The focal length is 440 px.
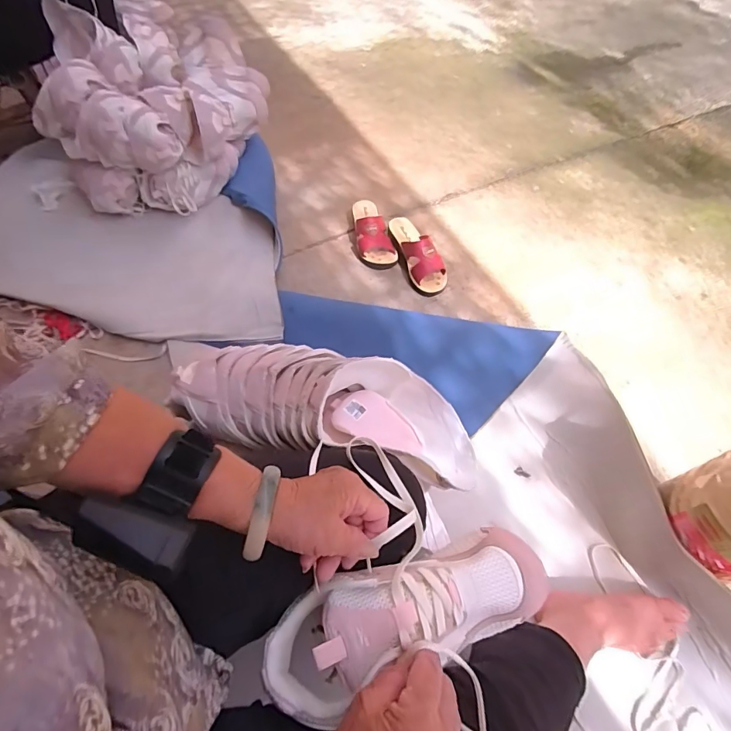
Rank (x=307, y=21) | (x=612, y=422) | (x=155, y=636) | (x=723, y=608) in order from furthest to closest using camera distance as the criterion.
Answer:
(x=307, y=21)
(x=612, y=422)
(x=723, y=608)
(x=155, y=636)

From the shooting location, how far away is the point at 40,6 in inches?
39.91

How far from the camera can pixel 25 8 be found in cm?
100.5

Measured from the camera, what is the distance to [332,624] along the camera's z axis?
344 millimetres

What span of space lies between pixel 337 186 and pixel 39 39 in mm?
781

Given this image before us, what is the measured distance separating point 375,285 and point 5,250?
0.981 meters

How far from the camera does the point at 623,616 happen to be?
0.596 metres

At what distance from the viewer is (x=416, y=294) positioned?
1.001m

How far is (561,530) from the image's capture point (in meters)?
0.727

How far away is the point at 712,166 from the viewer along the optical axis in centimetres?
126.3

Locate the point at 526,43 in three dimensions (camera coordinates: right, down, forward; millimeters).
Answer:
(588, -1171, 1593)

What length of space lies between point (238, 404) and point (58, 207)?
3.300 feet

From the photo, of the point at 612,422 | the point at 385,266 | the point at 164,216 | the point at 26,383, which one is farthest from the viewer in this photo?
the point at 164,216

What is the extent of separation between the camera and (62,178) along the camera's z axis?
116.4 centimetres

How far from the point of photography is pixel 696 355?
927mm

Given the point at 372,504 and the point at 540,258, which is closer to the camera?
the point at 372,504

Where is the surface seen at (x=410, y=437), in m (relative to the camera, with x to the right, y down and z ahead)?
(0.058, 0.094, 0.568)

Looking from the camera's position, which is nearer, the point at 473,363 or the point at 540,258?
the point at 473,363

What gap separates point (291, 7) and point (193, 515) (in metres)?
2.270

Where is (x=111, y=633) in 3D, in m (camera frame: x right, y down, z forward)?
(-0.153, 0.161, 0.263)

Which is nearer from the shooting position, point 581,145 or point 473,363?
point 473,363

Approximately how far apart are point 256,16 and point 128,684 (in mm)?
2336

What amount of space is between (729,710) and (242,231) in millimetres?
1224
